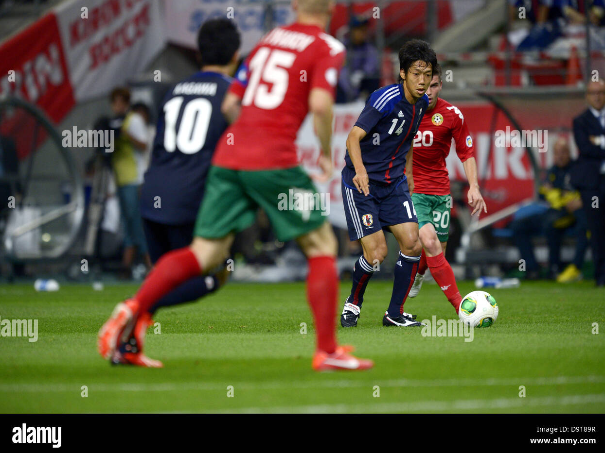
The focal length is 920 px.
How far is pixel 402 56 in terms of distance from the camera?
7.60m

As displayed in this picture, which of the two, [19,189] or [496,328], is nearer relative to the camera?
[496,328]

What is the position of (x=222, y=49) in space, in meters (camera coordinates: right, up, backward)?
(-0.51, 1.13, -5.86)

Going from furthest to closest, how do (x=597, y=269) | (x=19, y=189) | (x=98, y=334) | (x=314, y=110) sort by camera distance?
(x=19, y=189), (x=597, y=269), (x=98, y=334), (x=314, y=110)

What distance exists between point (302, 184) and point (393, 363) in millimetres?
1265

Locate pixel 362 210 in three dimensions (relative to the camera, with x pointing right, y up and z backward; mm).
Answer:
(511, 133, -7882)

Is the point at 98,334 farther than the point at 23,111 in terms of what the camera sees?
No

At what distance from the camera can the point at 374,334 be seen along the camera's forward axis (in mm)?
7176

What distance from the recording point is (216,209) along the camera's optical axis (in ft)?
16.9

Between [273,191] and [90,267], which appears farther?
[90,267]

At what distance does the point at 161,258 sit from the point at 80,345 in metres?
1.09

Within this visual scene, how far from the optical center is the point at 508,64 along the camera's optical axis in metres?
16.2

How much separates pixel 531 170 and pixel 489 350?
1008cm

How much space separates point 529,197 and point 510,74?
8.05 feet

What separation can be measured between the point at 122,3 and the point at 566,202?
32.7ft

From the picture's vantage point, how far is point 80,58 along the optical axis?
1808cm

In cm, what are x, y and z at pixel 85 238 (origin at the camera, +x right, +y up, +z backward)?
(-368, -20, -1561)

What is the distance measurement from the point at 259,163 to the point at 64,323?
411 cm

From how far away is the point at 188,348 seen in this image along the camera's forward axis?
637 centimetres

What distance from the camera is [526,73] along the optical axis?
1699 cm

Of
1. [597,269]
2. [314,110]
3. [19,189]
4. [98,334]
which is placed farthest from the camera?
[19,189]

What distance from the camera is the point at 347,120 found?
50.9 ft

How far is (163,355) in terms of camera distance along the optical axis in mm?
6022
